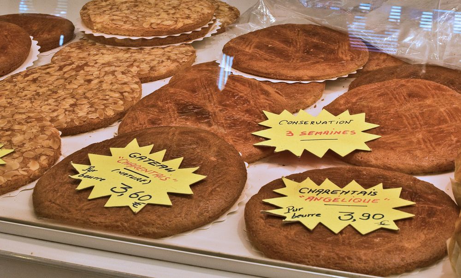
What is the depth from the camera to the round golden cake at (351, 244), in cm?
54.6
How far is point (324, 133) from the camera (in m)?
0.703
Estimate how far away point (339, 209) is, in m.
0.573
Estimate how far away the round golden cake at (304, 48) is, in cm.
91.4
